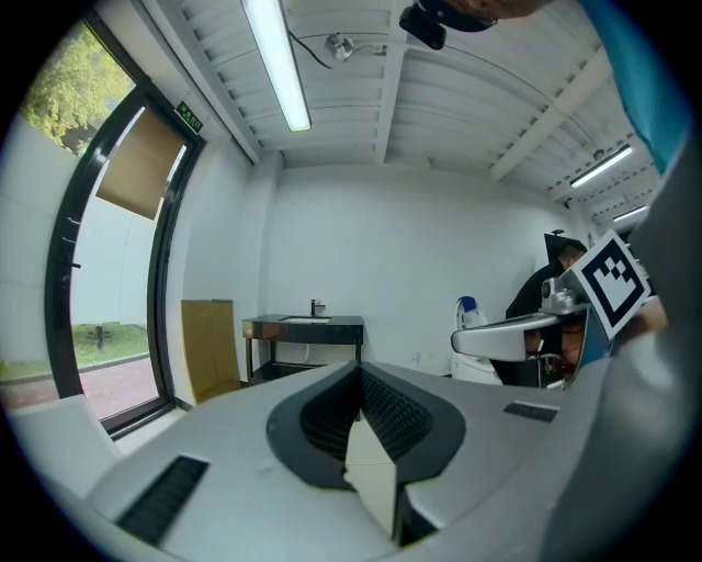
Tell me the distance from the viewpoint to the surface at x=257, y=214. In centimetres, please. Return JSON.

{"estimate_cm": 164.5}

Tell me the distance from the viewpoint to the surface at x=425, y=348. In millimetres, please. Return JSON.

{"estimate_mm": 1680}

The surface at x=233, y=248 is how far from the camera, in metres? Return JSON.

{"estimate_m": 1.571}

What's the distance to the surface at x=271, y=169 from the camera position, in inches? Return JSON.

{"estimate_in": 68.0}

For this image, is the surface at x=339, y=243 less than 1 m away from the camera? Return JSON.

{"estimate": false}

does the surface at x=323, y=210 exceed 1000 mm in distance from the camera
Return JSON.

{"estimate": true}

